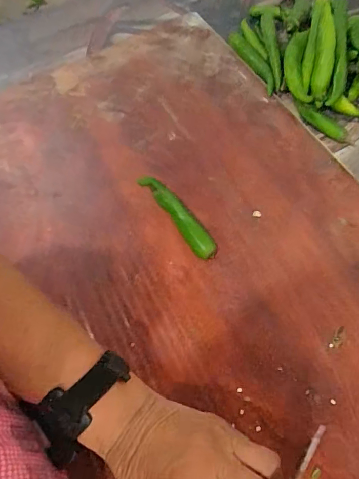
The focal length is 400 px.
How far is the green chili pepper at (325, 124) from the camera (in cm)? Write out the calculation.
Endpoints: (294, 105), (349, 140)
Actual span ≈ 7.9 cm
Apparent span = √((349 - 294)² + (140 - 105)²) = 65 px
Depth = focal length · actual span / apparent span = 400 · 7.9 / 65 = 48.6 cm
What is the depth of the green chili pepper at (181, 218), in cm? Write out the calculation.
Endpoints: (147, 176), (212, 258)
Actual span ≈ 10.9 cm
Apparent span = √((212 - 147)² + (258 - 176)²) = 105 px
Depth = focal length · actual span / apparent span = 400 · 10.9 / 105 = 41.5 cm
